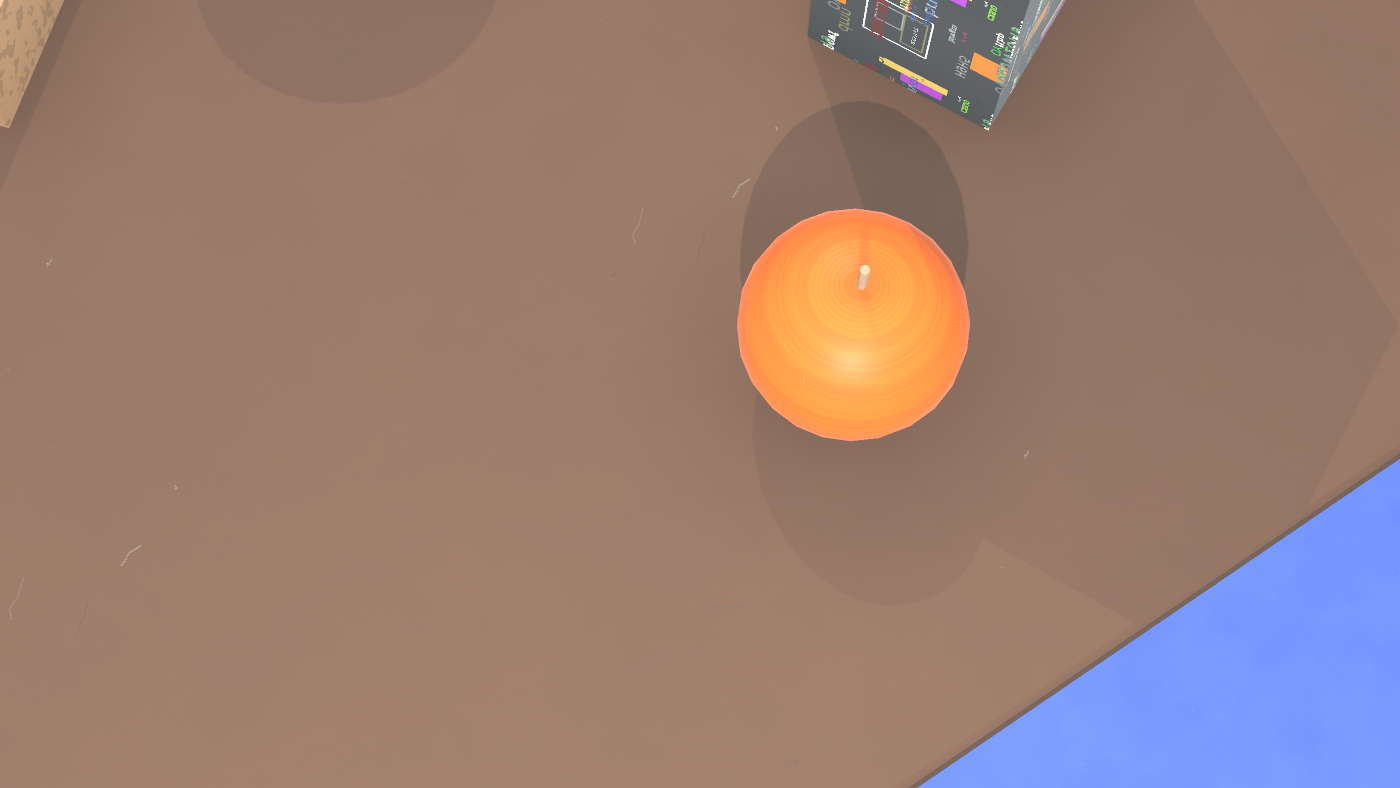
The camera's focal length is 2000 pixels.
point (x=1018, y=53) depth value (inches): 21
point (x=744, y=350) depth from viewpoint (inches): 20
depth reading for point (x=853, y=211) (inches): 20
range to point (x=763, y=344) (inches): 20
